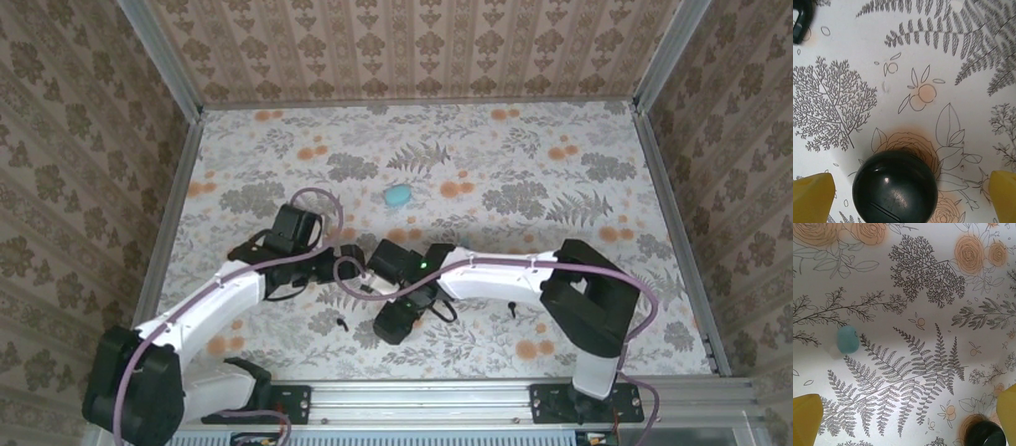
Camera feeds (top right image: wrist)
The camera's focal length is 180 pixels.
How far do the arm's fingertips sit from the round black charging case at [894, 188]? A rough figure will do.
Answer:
1 centimetre
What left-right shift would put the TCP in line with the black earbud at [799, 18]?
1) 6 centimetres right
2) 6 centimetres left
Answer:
2
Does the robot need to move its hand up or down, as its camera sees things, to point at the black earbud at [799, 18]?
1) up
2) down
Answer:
1
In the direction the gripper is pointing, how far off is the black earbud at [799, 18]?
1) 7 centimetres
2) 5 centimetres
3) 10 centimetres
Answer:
2
